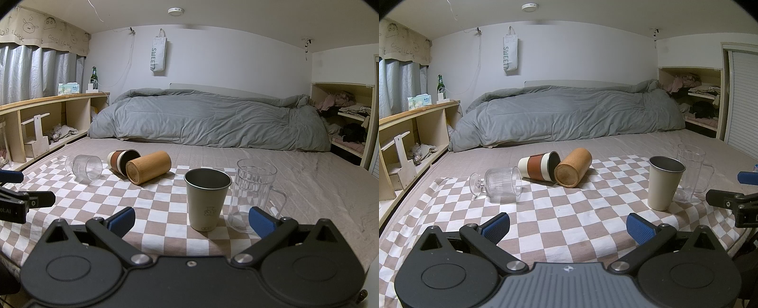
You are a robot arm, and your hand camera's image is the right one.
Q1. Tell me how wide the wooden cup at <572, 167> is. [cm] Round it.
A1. About 7 centimetres, judging by the image.

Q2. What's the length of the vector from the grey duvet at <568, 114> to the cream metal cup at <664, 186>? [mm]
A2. Roughly 924 millimetres in a straight line.

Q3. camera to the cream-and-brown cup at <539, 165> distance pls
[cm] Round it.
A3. It's roughly 44 centimetres from the lens.

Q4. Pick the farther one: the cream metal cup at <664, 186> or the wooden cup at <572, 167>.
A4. The wooden cup is the more distant one.

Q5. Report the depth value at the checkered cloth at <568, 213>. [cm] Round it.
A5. Looks like 35 centimetres.

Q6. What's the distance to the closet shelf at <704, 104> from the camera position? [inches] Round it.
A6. About 49 inches.

